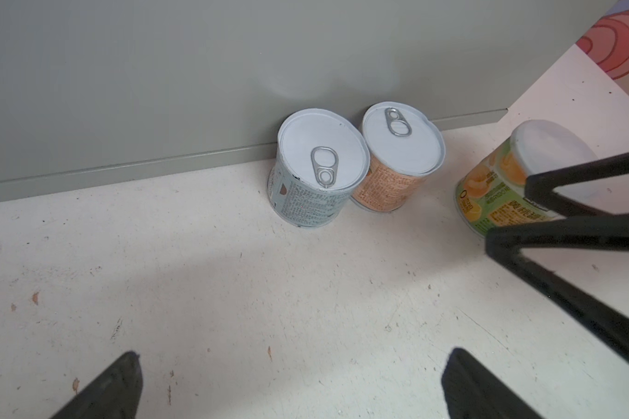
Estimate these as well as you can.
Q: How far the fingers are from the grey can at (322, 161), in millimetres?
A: 164 millimetres
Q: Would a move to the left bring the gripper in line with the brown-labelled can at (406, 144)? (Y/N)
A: N
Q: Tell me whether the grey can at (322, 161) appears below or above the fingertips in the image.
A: above
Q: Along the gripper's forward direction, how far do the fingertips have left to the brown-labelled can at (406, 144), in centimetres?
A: 19.1 centimetres
